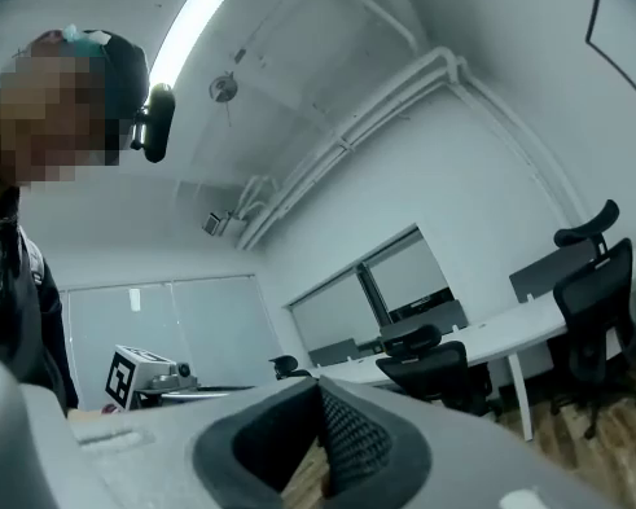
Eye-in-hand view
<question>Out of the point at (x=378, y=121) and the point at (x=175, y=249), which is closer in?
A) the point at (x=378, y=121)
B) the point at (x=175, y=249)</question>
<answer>A</answer>
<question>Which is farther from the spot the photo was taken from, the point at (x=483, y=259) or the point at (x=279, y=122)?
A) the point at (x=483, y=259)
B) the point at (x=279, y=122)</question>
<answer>B</answer>
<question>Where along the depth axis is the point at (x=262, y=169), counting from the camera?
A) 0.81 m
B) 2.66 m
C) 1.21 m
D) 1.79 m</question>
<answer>B</answer>
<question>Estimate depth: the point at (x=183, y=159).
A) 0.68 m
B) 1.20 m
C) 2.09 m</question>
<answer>C</answer>
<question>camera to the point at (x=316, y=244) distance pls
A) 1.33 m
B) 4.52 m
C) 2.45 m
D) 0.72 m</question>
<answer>C</answer>
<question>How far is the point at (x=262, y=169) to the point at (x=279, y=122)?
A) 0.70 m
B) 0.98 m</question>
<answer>A</answer>
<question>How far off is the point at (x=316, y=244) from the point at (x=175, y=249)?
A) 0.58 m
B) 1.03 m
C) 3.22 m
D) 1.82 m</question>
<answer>D</answer>
